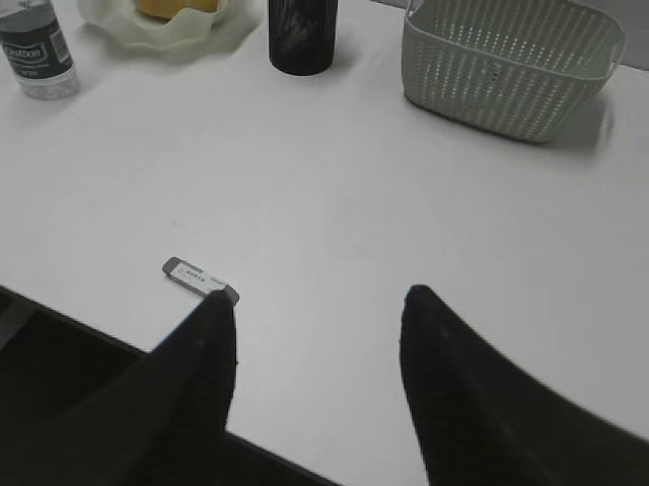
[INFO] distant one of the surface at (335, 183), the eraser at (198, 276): surface at (335, 183)
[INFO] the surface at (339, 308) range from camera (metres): 0.38
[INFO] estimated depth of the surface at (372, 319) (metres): 0.38
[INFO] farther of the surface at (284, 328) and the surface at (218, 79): surface at (218, 79)
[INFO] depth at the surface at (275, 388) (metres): 0.34
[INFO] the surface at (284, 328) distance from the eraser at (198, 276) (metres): 0.08
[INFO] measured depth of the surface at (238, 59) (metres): 0.57
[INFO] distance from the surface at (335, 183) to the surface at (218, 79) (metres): 0.20
